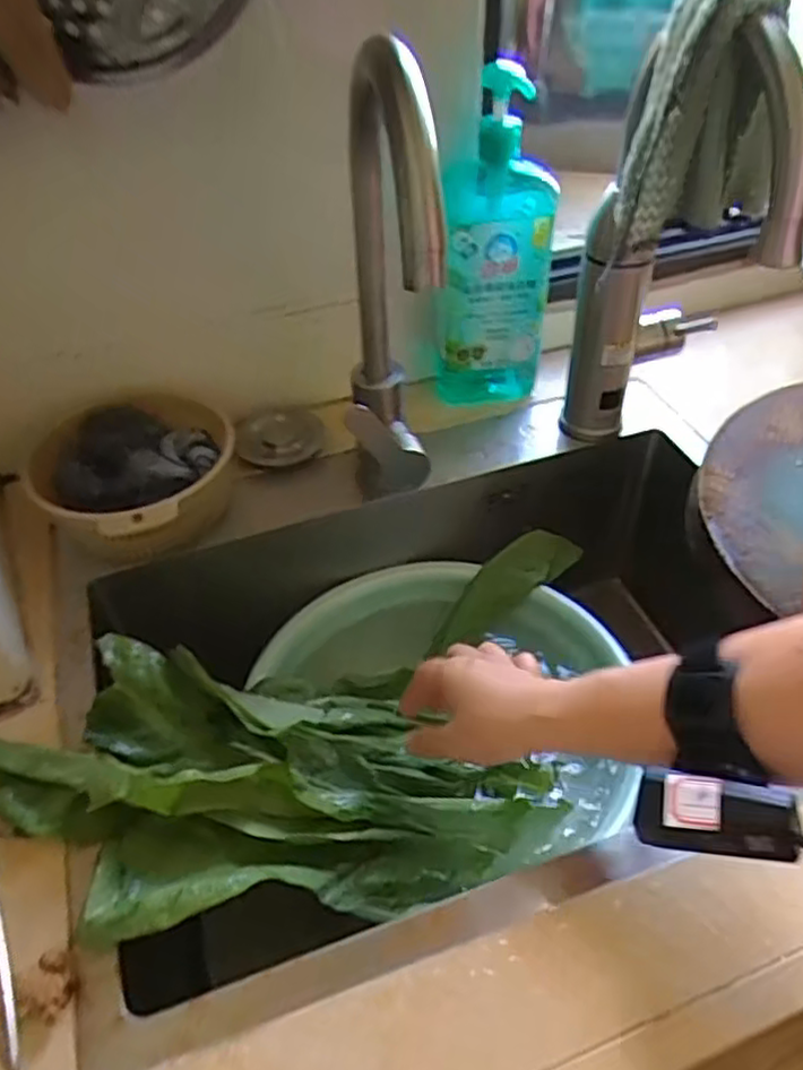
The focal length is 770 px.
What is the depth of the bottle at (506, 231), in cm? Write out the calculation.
Opposite edges: (509, 58), (488, 403)
Physical size ~ 30.4 cm
Size in the image = sqrt((509 - 488)**2 + (403 - 58)**2) = 346 px
Distance = focal length * physical size / size in the image = 770 * 30.4 / 346 = 67.7 cm
